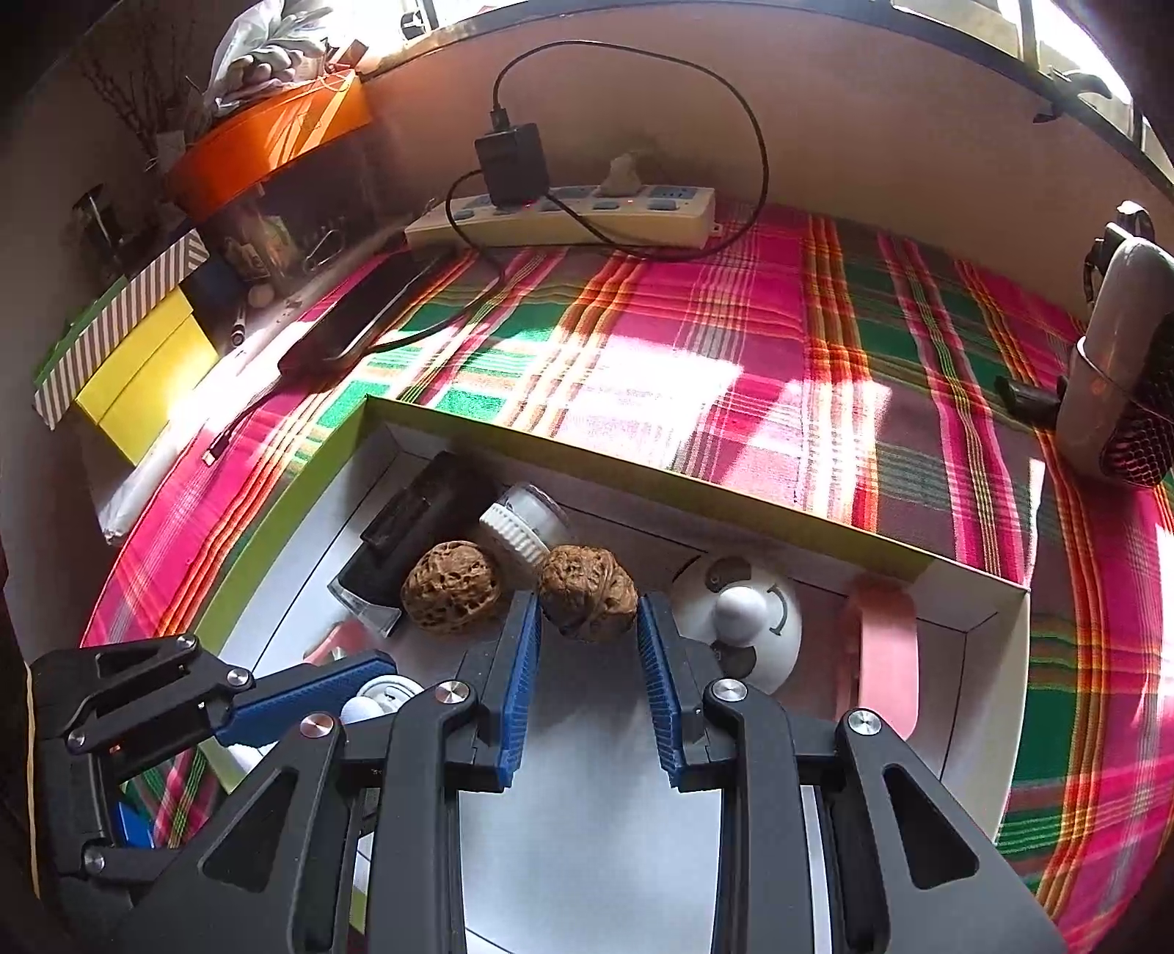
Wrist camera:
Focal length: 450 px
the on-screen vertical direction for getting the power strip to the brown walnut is down
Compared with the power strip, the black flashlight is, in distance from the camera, closer.
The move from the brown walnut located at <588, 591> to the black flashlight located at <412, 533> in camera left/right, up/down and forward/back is 2 inches left, 0 inches up and 1 inch forward.
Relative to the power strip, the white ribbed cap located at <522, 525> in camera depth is closer.
